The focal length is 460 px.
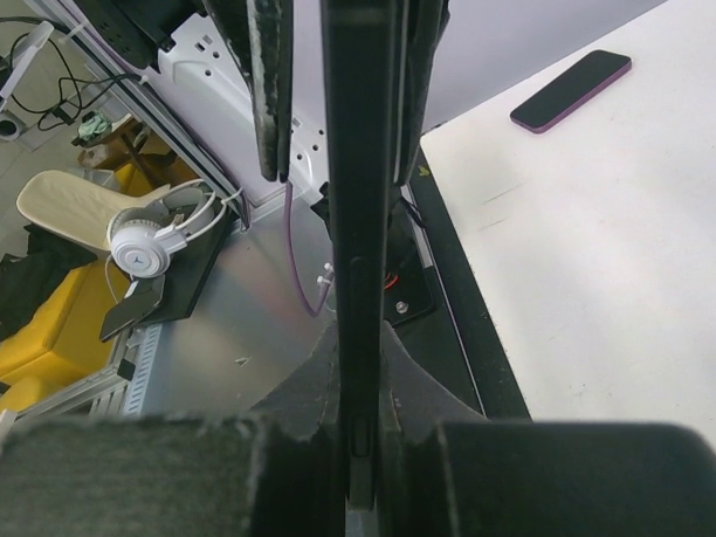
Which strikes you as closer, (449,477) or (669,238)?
(449,477)

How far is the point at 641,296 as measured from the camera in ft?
1.268

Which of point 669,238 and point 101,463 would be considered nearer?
point 101,463

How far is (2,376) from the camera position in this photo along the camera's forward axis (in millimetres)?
2181

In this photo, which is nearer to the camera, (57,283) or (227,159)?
(227,159)

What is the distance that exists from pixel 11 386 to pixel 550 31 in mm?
2629

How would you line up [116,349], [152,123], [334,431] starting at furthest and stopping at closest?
[116,349] > [152,123] > [334,431]

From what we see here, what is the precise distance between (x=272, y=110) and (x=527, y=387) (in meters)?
0.374

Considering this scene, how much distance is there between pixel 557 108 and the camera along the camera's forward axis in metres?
0.584

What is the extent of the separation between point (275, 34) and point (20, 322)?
2971 mm

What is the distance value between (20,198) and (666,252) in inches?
101.57

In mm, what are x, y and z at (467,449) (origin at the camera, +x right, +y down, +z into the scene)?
(8, 13, 32)

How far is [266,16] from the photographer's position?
74 millimetres

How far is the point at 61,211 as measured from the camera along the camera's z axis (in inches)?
90.85

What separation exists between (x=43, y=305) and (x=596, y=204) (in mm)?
2729

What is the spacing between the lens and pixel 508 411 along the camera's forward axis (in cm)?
38.6

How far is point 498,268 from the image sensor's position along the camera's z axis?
48.5 cm

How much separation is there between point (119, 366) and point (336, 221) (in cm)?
77.2

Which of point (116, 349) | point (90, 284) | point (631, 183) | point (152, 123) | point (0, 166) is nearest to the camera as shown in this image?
point (631, 183)

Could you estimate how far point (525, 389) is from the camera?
38.9cm

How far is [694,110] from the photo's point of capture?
1.568ft

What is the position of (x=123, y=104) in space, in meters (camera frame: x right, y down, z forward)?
(-0.354, -0.247, 0.692)

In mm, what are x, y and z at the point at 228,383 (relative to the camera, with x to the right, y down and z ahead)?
(-168, 150, 593)
